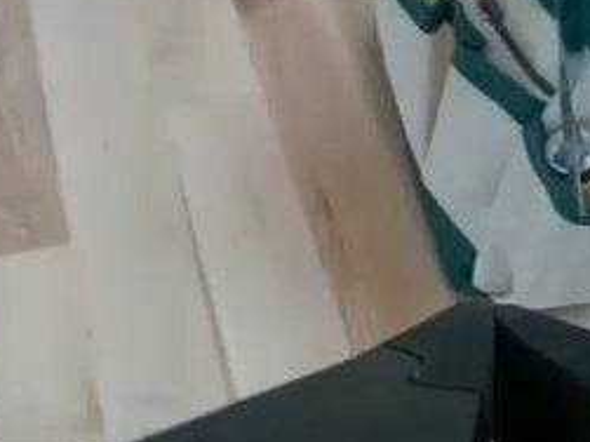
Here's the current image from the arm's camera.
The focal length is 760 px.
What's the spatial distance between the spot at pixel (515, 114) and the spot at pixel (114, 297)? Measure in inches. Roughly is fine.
6 inches
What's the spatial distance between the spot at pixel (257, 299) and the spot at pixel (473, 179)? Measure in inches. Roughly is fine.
4 inches
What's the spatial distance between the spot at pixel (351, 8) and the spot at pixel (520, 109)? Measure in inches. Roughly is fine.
7 inches
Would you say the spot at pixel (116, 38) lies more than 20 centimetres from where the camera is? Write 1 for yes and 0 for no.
1
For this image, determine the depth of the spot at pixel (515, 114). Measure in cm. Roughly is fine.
22 centimetres
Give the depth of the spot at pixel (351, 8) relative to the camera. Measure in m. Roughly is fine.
0.38 metres
